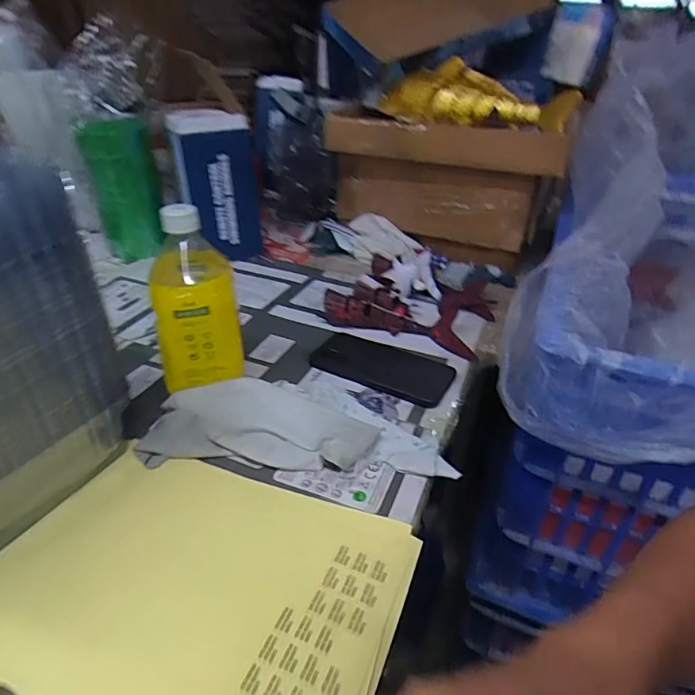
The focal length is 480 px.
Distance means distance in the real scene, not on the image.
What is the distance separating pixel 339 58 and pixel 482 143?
31.2 cm

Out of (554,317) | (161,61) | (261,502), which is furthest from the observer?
(161,61)

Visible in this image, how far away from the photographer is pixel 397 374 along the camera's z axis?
556 millimetres

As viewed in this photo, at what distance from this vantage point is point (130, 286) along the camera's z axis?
73.0 cm

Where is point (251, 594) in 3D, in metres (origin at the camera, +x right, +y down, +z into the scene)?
(-0.068, 0.176, 0.345)

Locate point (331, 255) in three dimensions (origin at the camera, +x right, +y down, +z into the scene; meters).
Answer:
(-0.029, -0.166, 0.874)

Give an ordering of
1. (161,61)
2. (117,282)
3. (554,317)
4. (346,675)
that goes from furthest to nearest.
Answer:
(161,61), (117,282), (554,317), (346,675)

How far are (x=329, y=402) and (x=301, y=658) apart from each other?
24.2 cm

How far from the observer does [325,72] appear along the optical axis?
38.13 inches

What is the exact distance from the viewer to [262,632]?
32.0cm

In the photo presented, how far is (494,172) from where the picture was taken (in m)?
0.731

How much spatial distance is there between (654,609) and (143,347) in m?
0.576

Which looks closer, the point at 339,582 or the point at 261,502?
the point at 339,582

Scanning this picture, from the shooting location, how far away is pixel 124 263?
0.808m

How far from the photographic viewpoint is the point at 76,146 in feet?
2.408

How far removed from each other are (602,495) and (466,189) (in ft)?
1.621

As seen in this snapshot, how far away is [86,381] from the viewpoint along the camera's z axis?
1.271ft

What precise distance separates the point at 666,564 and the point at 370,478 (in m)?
0.229

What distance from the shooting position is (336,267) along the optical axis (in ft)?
2.742

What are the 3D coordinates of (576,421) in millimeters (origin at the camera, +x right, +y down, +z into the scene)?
(219, 71, 462)

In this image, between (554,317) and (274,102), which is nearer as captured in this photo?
(554,317)

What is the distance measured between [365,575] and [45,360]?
0.281 m

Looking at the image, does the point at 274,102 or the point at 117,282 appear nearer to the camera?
the point at 117,282
